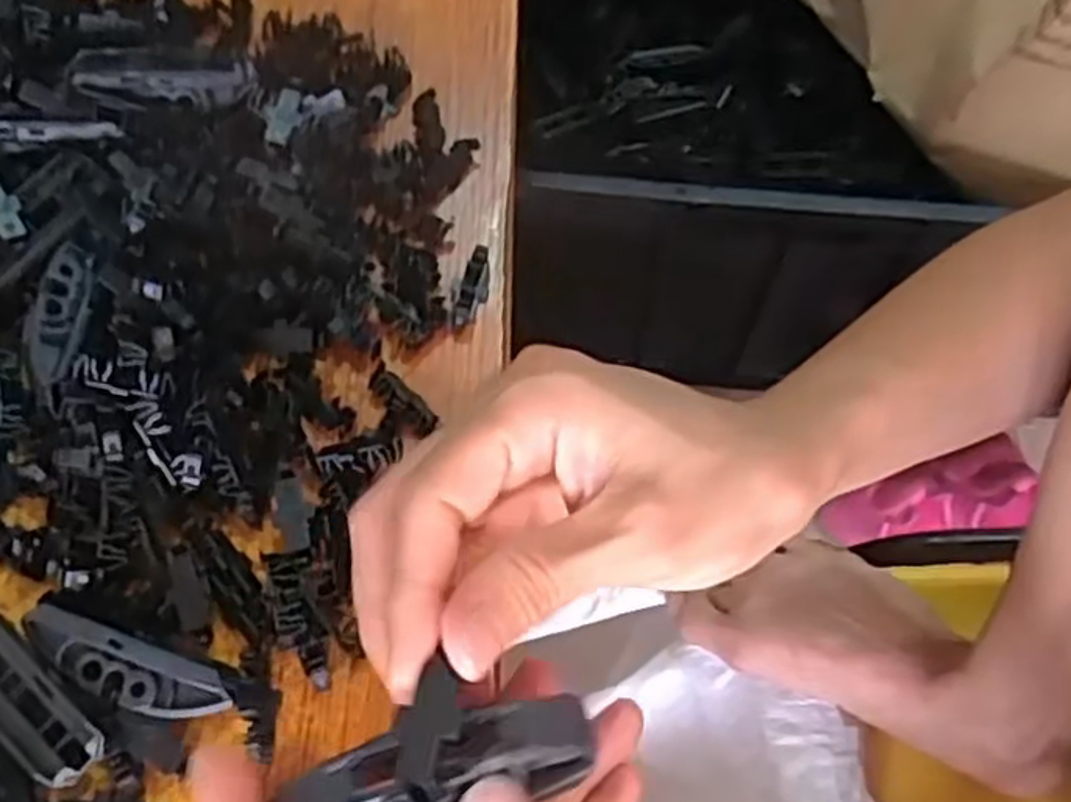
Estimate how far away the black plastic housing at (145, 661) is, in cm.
30.3
